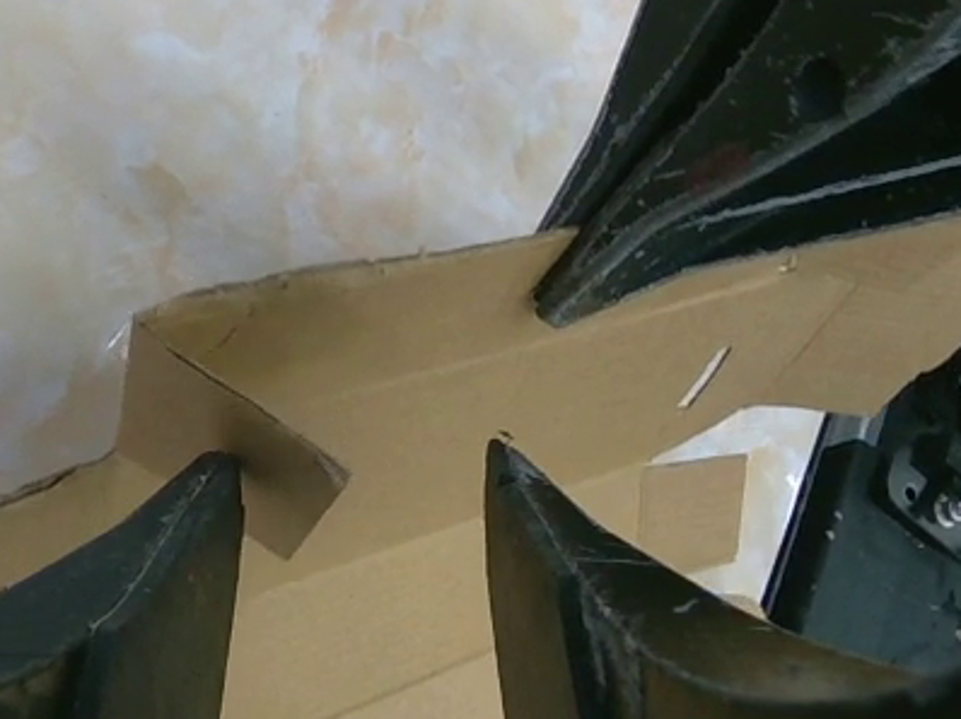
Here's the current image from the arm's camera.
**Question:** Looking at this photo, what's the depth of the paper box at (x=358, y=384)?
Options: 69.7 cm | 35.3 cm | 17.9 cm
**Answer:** 17.9 cm

